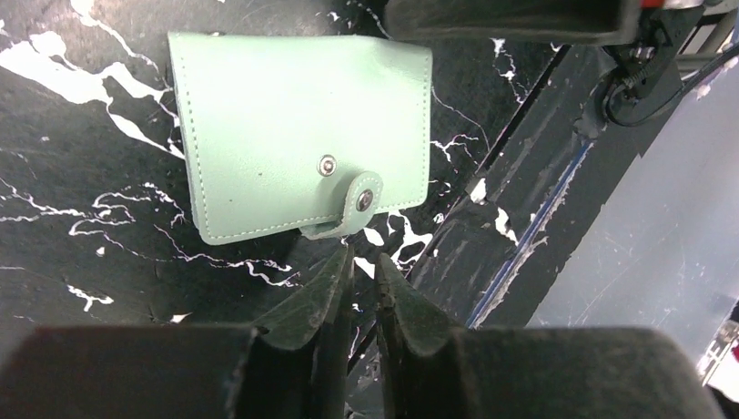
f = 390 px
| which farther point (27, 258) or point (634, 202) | Point (634, 202). |
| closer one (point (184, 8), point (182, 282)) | Point (184, 8). |
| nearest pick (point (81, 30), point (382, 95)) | Point (81, 30). |
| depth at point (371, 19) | 0.18 metres. |
